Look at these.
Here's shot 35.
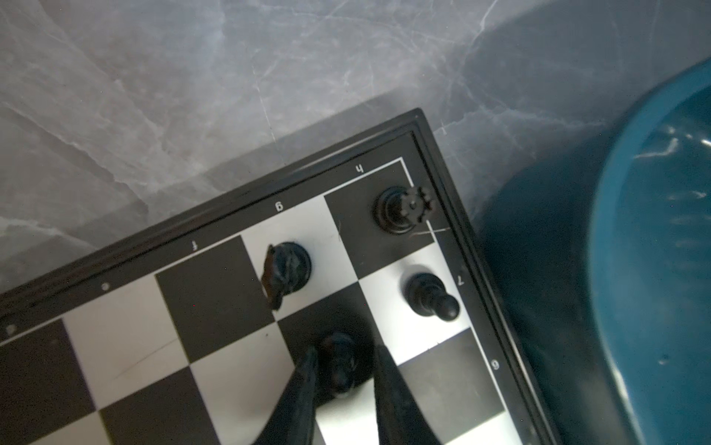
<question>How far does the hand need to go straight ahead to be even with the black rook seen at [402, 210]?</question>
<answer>0.3 inches</answer>
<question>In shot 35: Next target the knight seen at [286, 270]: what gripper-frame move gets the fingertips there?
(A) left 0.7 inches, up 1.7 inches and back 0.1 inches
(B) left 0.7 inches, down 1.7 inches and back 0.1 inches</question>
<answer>A</answer>
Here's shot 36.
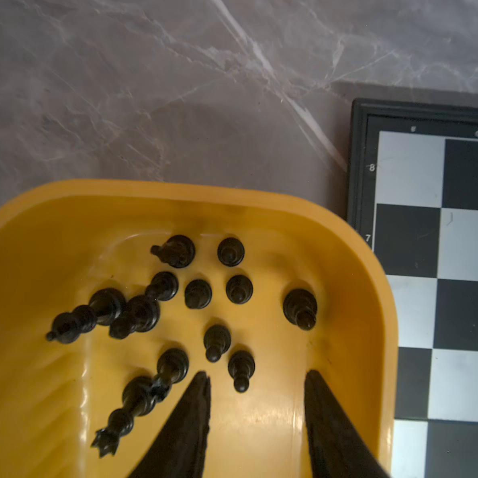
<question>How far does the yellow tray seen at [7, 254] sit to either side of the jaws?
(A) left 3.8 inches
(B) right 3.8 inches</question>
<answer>A</answer>
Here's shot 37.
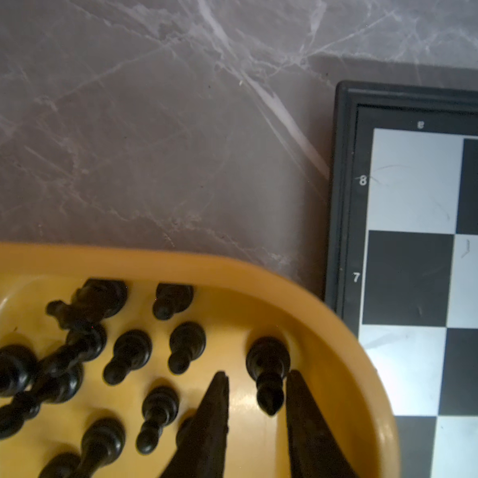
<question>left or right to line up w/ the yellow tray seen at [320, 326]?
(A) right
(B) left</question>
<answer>A</answer>
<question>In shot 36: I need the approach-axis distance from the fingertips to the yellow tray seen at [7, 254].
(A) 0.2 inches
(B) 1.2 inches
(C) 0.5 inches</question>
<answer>B</answer>
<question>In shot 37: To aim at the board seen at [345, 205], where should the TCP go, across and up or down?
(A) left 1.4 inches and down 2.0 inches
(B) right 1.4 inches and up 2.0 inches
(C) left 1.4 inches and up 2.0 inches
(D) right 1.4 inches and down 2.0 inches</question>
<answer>B</answer>
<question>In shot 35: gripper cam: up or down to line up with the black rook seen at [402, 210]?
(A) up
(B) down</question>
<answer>A</answer>
